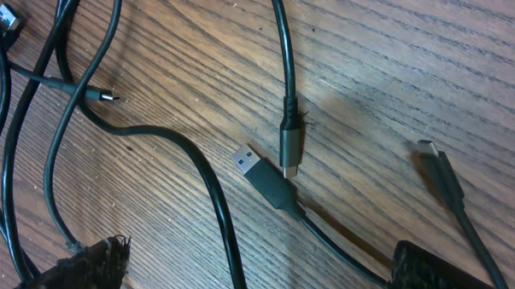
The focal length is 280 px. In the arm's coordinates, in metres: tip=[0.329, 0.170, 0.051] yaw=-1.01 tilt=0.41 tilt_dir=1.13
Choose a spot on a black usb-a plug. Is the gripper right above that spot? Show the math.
Black usb-a plug: pixel (262, 175)
Going straight down, the gripper lands at: (286, 210)
Gap right in the image ~ -0.013 m
Gap up in the image ~ 0.017 m
Image right, in the arm's axes = (cos(yaw), sin(yaw)) = (cos(-1.01), sin(-1.01)) = (0.532, -0.847)
Image up, in the arm's axes = (-sin(yaw), cos(yaw)) = (0.847, 0.532)
Move = gap right * image right + gap up * image up = -0.013 * (0.532, -0.847) + 0.017 * (0.847, 0.532) = (0.007, 0.020) m
Target = tip + move = (0.329, 0.170) + (0.007, 0.020) = (0.336, 0.190) m
Length of the move = sqrt(0.007**2 + 0.020**2) = 0.021 m
Lined up (within 0.02 m)? 0.021 >= 0.02, so no
